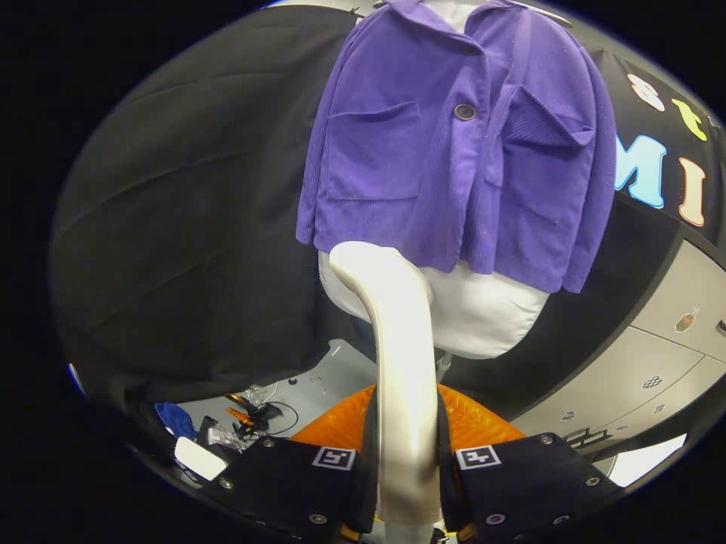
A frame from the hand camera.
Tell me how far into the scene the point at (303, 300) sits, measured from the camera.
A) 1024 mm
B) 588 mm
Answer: A)
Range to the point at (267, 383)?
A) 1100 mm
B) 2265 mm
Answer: A)
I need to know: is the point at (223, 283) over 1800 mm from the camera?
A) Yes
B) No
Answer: B)
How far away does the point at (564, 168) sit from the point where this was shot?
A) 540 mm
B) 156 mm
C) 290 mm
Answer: B)
